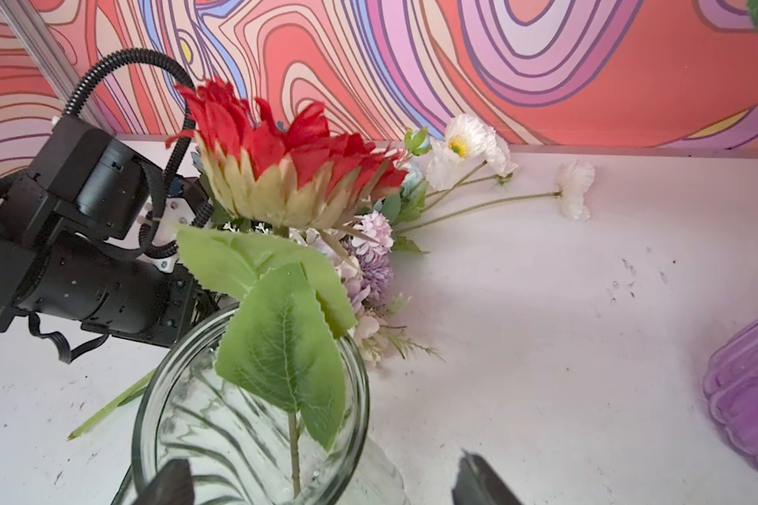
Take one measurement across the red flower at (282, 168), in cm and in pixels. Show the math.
Actual span ≈ 3.6 cm
Edges: (270, 223), (295, 117)
Span in pixels = √((295 − 270)² + (223 − 117)²) = 109 px
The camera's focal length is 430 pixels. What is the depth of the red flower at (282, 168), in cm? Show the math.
Distance from the camera = focal length × actual span ÷ span in pixels = 430 × 3.6 ÷ 109 = 14.2 cm
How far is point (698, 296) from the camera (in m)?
0.37
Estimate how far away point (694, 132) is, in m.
0.49
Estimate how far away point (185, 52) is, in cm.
66.5
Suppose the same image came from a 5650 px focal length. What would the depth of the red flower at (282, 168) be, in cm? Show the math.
Distance from the camera = focal length × actual span ÷ span in pixels = 5650 × 3.6 ÷ 109 = 186.6 cm
